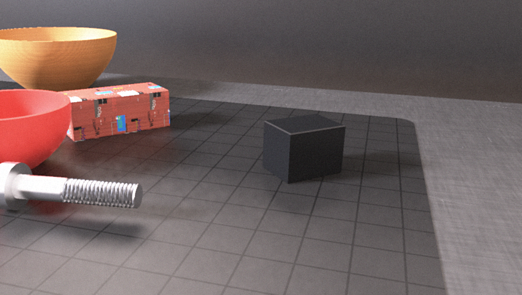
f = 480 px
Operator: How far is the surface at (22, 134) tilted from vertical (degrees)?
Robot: 7
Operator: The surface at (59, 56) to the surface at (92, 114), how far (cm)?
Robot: 13.5
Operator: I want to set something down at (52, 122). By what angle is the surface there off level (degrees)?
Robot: 84
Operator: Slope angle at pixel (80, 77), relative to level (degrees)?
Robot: 51
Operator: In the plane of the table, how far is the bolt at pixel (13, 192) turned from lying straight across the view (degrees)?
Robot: 7
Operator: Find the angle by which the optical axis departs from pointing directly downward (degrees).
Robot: 70
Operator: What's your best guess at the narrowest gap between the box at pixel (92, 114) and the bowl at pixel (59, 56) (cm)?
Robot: 9.0
